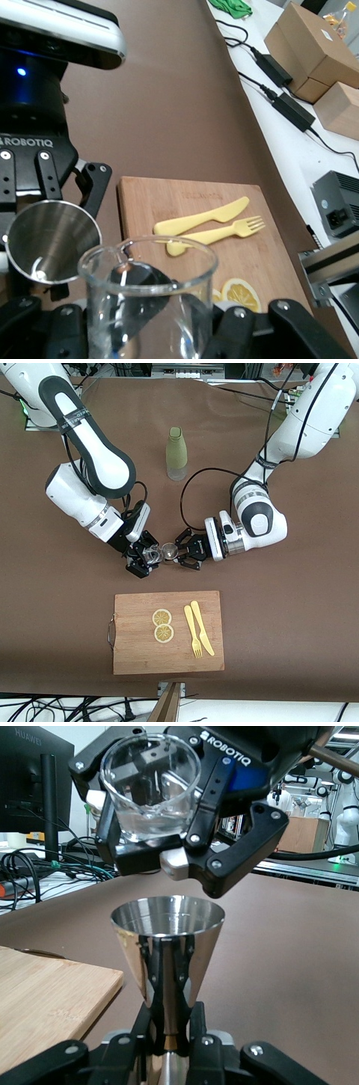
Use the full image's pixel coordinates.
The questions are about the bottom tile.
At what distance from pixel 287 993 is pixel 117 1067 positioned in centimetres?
33.5

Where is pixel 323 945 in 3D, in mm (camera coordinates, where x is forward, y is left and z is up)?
(558, -284, -79)

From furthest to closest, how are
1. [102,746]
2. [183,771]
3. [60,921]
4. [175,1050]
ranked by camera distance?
[60,921], [102,746], [183,771], [175,1050]

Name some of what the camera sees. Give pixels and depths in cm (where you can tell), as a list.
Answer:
- jigger [166,944]: 9.9 cm
- glass [150,787]

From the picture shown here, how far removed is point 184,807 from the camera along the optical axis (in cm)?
16.1

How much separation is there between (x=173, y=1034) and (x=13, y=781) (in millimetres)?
952

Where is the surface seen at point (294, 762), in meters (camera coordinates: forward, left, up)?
(0.211, -0.085, 0.106)

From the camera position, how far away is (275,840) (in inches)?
7.26

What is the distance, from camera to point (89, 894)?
0.72m

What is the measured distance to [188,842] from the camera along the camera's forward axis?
16.8cm

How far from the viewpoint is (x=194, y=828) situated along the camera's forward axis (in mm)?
171

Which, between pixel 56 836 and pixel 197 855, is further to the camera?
pixel 56 836

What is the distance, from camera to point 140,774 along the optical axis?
16.8cm

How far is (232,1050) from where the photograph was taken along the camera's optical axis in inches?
4.67

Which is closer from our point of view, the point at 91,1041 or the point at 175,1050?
the point at 175,1050

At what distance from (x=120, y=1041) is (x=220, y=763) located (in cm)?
17.3

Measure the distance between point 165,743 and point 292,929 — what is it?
21.92 inches

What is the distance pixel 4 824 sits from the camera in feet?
2.76
